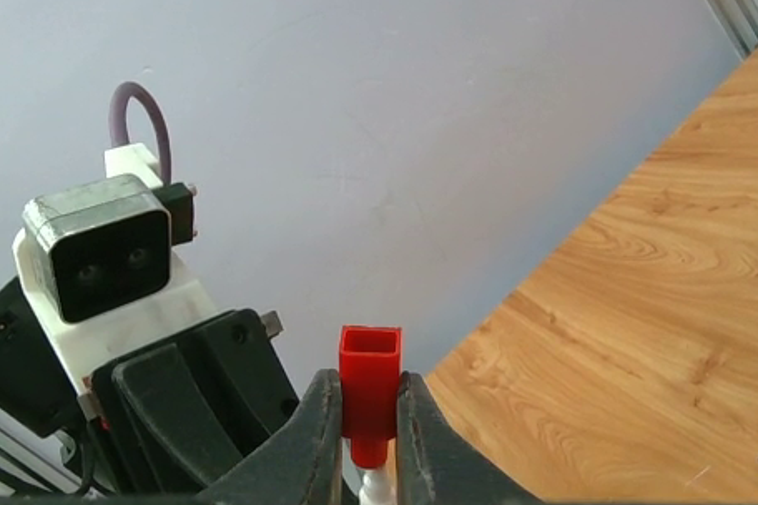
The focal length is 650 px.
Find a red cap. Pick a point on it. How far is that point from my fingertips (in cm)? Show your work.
Where the fingertips would meet: at (349, 385), depth ≈ 14.9 cm
Red cap: at (369, 349), depth ≈ 14.2 cm
Ahead = object depth − fingertip depth = 14.2 − 14.9 = -0.7 cm
Right of the fingertips ≈ 0.5 cm
Down from the fingertips ≈ -0.9 cm
Total distance = √(ahead² + right² + down²) = √((-0.7)² + 0.5² + (-0.9)²) = 1.2 cm
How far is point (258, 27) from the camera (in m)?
0.712
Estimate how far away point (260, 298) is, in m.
0.791
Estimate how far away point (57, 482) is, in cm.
72.4
